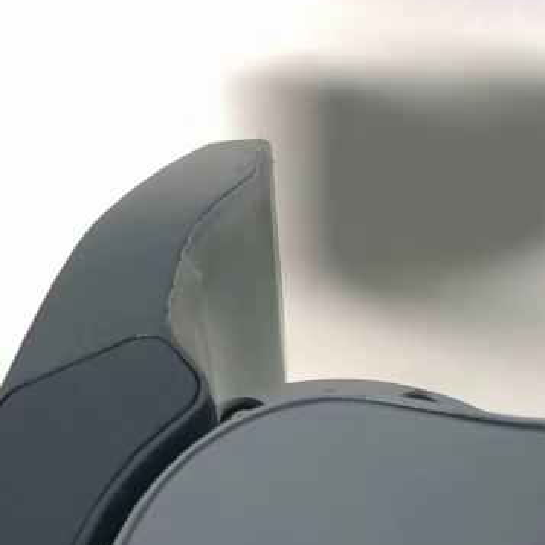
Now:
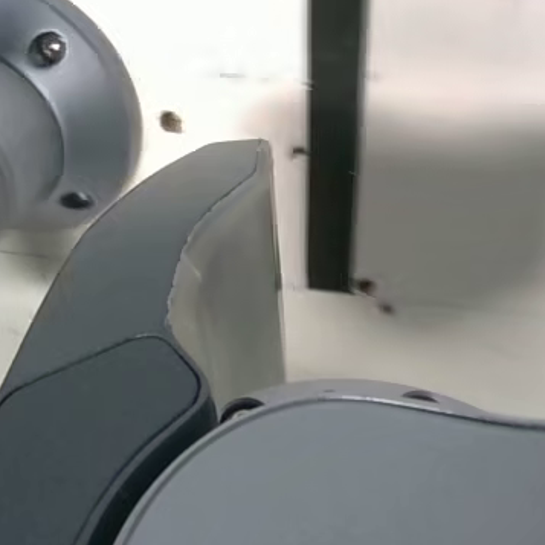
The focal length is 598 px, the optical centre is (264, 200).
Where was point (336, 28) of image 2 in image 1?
out of view
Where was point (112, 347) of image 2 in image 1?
on the gripper
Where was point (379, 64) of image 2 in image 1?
out of view
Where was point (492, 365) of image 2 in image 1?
out of view
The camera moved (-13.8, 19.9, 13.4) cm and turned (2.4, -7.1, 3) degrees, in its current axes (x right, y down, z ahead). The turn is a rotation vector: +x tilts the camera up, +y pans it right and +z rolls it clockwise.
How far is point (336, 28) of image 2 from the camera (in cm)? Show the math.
In image 1: out of view, so can't triangulate
Estimated depth ≈ 19.8 cm
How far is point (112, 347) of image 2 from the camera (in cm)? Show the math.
In image 1: it moves with the camera, so can't triangulate
Estimated depth ≈ 7.3 cm
